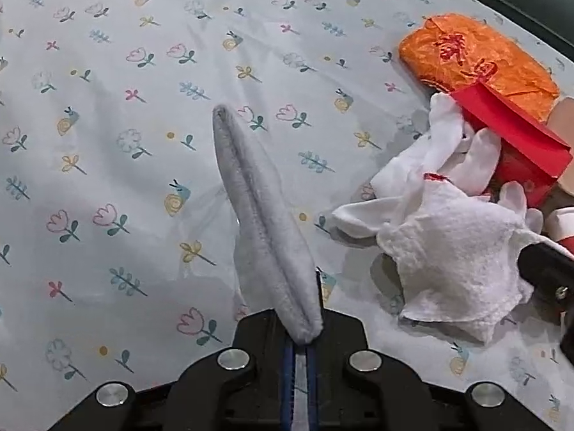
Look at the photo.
Q: Sorting detections by x ascending, would the orange wrapper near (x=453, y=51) come after or before an object sitting exactly at the image centre?
A: after
Q: If the camera were level and pointing due north, would the orange wrapper be toward the west or east?
A: east
